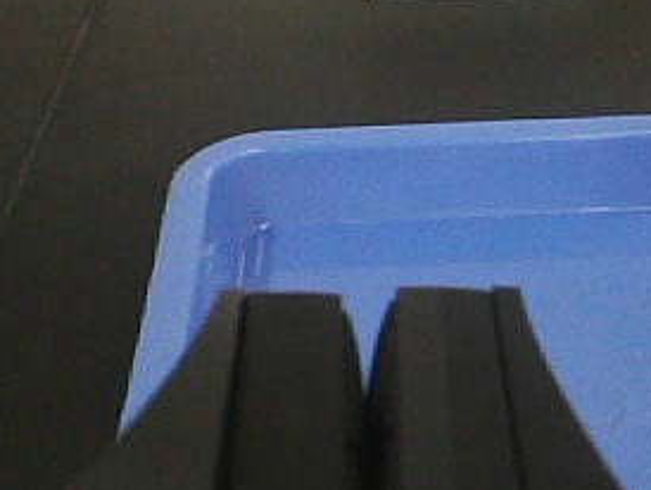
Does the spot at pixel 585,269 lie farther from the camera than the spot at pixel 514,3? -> No
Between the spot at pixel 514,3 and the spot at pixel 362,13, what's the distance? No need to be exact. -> ~85mm
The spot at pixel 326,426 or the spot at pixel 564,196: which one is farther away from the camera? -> The spot at pixel 564,196
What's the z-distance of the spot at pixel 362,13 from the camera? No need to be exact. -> ~634mm
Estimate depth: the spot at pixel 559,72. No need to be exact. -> ~562mm
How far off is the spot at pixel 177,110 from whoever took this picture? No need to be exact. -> ~552mm
